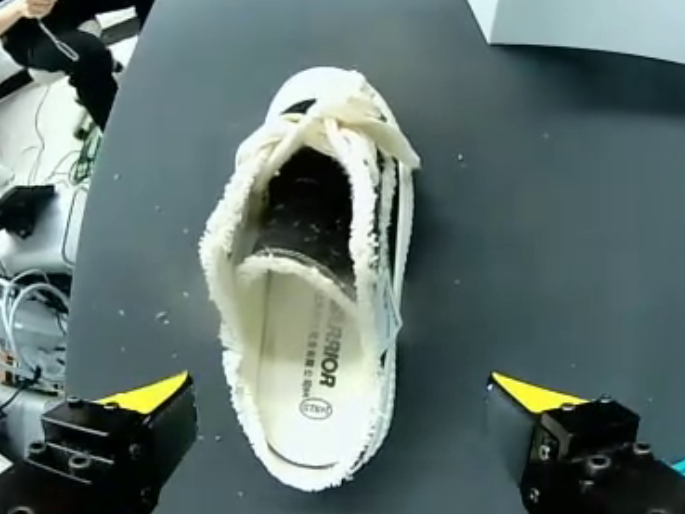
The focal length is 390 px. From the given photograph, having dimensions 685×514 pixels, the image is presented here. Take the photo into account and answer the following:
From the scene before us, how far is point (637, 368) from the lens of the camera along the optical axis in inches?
8.14

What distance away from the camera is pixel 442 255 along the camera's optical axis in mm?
248

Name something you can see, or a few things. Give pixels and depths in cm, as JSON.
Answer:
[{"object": "shoe", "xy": [305, 269], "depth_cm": 16.9}, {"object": "insole", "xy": [297, 360], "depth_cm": 21.1}]

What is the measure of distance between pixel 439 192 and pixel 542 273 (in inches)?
3.57

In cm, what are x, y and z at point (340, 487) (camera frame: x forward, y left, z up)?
(21.1, 0.1, -14.2)

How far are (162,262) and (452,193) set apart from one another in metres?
0.214

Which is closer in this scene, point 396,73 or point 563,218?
point 563,218

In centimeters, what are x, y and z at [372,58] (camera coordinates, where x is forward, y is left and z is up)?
(30.5, -2.5, 17.0)

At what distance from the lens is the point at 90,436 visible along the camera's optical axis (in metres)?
0.068

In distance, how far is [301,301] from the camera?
0.733 ft

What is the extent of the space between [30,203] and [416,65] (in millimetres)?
1013

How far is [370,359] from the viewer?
6.81 inches

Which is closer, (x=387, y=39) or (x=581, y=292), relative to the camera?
(x=581, y=292)

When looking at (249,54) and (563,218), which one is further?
(249,54)

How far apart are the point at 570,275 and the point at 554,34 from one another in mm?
223

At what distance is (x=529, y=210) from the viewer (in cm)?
25.0

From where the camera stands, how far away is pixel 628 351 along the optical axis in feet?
0.694

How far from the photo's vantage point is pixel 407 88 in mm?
291
